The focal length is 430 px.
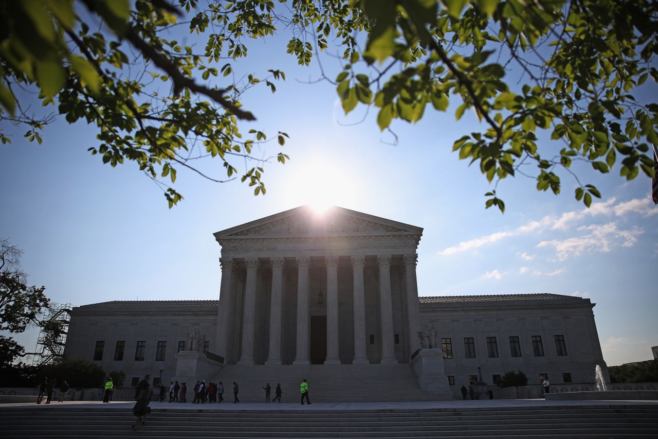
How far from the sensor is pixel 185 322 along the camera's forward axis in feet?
168

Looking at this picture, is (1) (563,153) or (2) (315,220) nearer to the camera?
(1) (563,153)

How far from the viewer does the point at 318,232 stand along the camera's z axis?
1655 inches

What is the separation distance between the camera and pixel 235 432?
15672 mm

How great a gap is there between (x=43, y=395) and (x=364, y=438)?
29.8 metres

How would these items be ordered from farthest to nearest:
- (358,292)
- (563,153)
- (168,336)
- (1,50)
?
(168,336) → (358,292) → (563,153) → (1,50)

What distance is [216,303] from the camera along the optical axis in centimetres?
5531

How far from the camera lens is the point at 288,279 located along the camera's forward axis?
151 feet

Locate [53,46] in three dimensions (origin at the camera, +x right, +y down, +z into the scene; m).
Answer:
(-1.93, -1.21, 2.97)

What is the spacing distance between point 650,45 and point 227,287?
3887 centimetres

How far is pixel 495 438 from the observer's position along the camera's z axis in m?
13.9

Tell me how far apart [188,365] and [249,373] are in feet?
18.6

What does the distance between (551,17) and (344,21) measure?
8.12 metres

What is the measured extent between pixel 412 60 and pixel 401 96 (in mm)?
6858

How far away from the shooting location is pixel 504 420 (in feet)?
52.4

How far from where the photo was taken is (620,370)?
2197 inches

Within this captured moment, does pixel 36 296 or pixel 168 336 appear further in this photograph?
pixel 168 336

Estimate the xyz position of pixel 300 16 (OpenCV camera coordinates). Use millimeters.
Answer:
(-741, -5355, 11250)

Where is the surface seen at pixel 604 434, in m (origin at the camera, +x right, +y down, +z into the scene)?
(9.18, 7.15, 14.19)

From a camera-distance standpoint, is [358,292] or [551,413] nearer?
[551,413]

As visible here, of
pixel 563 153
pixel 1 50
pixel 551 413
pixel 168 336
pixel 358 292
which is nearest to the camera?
pixel 1 50

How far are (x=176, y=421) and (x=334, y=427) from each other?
20.9ft

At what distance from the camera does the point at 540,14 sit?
4473mm
